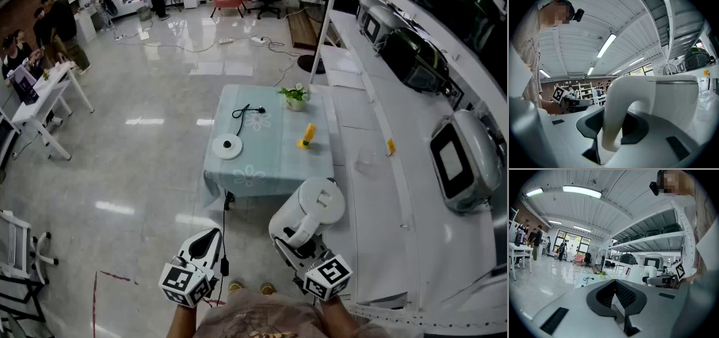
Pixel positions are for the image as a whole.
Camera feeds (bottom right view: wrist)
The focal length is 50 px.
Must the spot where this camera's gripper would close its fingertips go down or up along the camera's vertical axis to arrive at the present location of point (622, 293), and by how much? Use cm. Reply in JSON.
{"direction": "down", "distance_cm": 2.1}

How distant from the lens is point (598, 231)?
3.72 m

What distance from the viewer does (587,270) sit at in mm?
2823

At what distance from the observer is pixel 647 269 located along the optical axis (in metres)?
0.21

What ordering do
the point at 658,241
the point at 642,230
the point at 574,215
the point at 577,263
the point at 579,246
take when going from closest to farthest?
the point at 658,241 < the point at 642,230 < the point at 574,215 < the point at 577,263 < the point at 579,246

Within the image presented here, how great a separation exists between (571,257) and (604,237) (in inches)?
141.33

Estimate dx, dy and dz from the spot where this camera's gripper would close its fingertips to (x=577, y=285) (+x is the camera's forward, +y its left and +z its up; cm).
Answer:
(36.4, 46.5, -33.9)

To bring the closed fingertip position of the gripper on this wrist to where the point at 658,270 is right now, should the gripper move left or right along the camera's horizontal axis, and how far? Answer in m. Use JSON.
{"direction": "right", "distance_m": 0.605}

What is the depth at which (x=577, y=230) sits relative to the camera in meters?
3.74

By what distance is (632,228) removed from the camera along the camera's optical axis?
3.624 feet

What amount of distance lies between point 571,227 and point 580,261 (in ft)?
10.29

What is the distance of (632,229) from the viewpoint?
1.15 metres

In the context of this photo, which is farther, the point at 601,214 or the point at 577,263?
the point at 577,263

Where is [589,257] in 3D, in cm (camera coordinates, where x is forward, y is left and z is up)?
(391.7, 206.0, -29.8)

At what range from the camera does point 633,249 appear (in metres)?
1.33

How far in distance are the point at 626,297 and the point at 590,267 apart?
428.3 centimetres

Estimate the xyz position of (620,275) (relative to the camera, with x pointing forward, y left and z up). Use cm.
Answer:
(137.9, -19.2, -63.3)

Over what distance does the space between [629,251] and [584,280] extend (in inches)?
58.52

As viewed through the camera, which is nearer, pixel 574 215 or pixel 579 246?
pixel 574 215

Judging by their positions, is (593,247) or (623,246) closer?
(623,246)

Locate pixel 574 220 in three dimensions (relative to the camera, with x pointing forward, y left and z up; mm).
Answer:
(2225, 2403, 2034)

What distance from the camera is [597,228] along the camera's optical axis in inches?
116.19

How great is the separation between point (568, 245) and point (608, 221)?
4.30 meters

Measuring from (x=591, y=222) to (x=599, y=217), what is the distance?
2.558 ft

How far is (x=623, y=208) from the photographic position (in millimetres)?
1451

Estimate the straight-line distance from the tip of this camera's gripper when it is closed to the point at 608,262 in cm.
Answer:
500.7

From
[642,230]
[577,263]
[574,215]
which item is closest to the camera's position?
[642,230]
